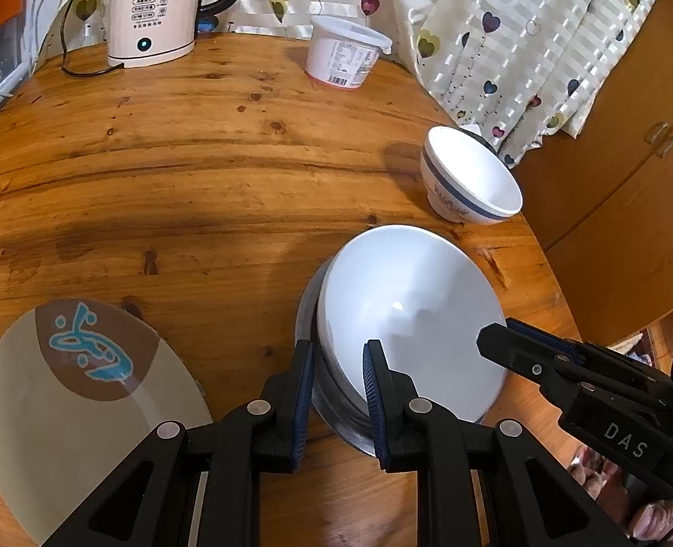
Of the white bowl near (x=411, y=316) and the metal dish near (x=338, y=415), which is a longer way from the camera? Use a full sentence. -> Of the white bowl near (x=411, y=316) and the metal dish near (x=338, y=415), the more remote from the camera is the white bowl.
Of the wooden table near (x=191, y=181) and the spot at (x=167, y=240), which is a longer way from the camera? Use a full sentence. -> Of the wooden table near (x=191, y=181) and the spot at (x=167, y=240), the more remote from the camera is the wooden table near (x=191, y=181).
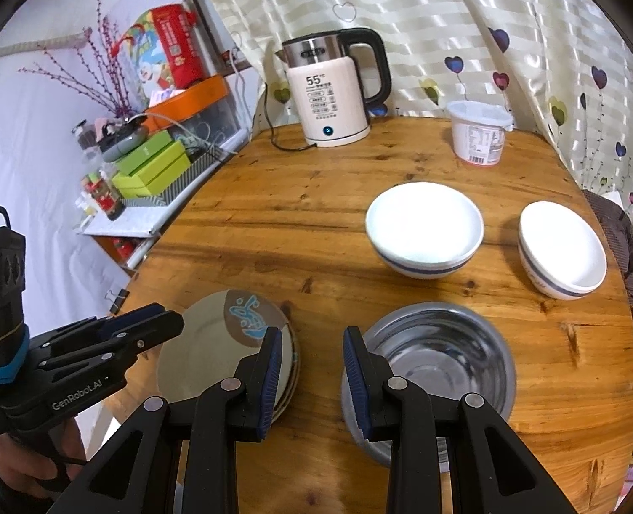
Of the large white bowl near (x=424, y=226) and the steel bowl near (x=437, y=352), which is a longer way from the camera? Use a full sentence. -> Of the large white bowl near (x=424, y=226) and the steel bowl near (x=437, y=352), the more remote from the camera is the large white bowl.
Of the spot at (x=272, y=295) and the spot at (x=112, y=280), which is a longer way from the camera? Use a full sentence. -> Of the spot at (x=272, y=295) and the spot at (x=112, y=280), the more remote from the camera is the spot at (x=112, y=280).
